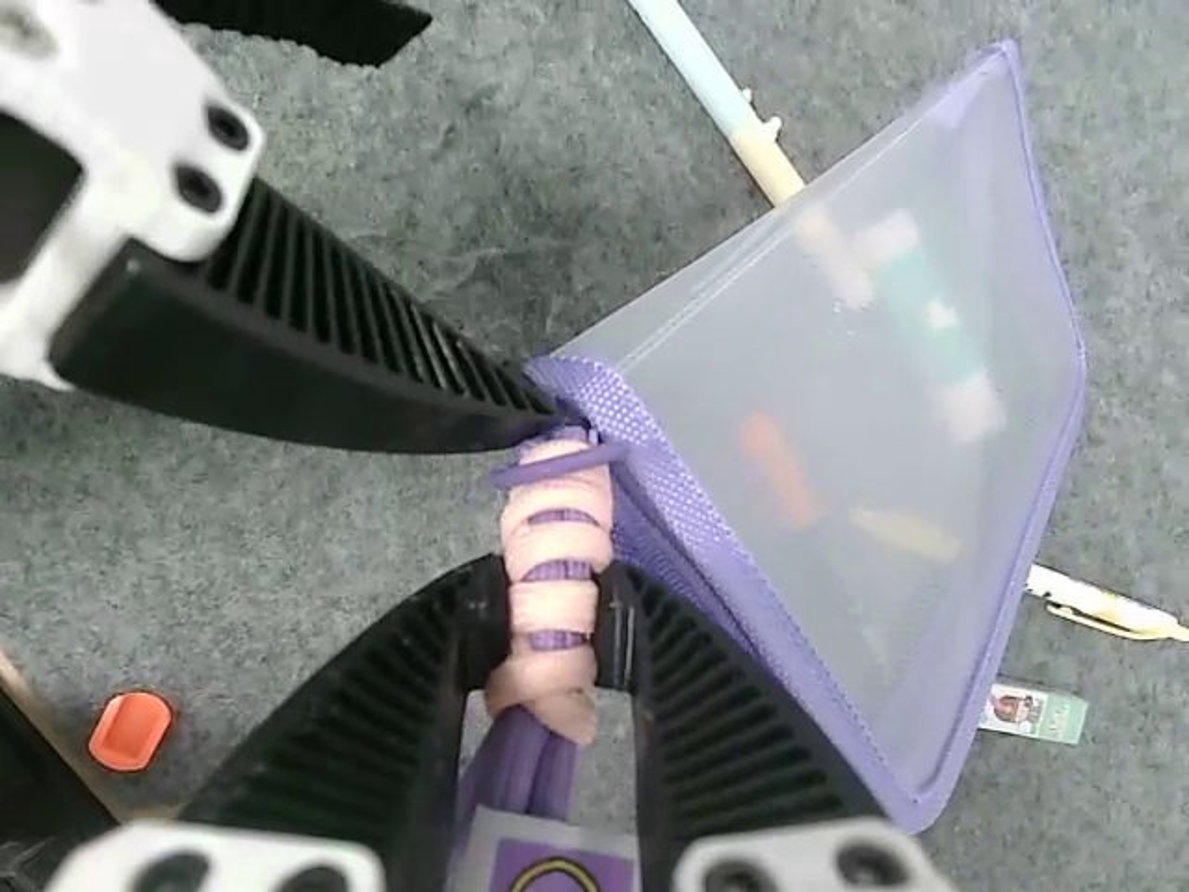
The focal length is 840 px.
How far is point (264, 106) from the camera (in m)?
0.25
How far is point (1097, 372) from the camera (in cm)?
31.0
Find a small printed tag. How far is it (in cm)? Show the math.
Location: (1033, 712)
Edge pixels: (1029, 738), (1038, 690)
Size in the image = sqrt((1038 - 1029)^2 + (738 - 690)^2) = 49 px
True size: about 1.6 cm
Depth = focal length * true size / size in the image = 840 * 1.6 / 49 = 27.4 cm
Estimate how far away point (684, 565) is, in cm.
15.3
